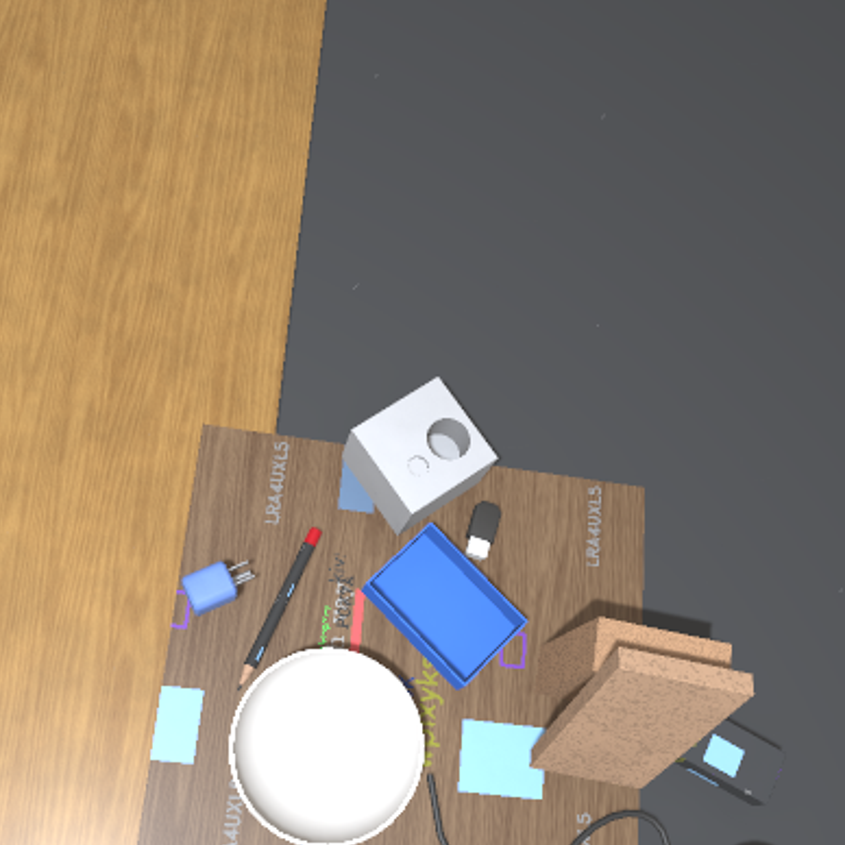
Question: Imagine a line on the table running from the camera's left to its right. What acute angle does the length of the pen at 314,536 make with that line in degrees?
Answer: 67

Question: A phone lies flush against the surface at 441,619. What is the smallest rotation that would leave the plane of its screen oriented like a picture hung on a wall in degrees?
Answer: 90

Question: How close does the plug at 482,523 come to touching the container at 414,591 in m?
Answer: 0.01

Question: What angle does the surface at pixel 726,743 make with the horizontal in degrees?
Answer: 0

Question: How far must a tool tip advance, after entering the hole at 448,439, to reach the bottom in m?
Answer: 0.04

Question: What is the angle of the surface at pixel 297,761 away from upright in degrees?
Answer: 90

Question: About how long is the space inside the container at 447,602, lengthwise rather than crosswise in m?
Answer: 0.11

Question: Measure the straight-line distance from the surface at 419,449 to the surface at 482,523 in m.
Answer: 0.09

